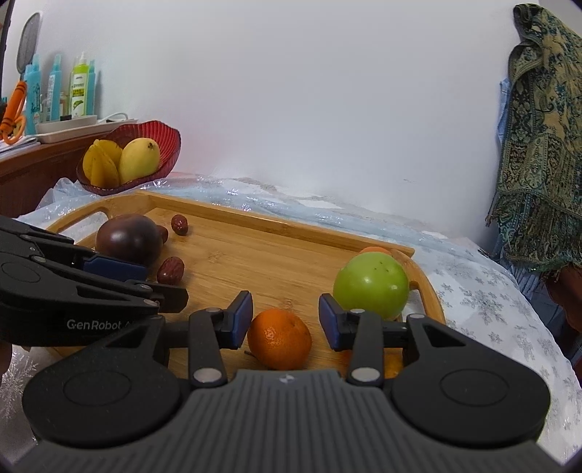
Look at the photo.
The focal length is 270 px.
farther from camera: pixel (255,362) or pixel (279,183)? pixel (279,183)
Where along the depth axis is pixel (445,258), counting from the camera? 14.3 inches
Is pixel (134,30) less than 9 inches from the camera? no
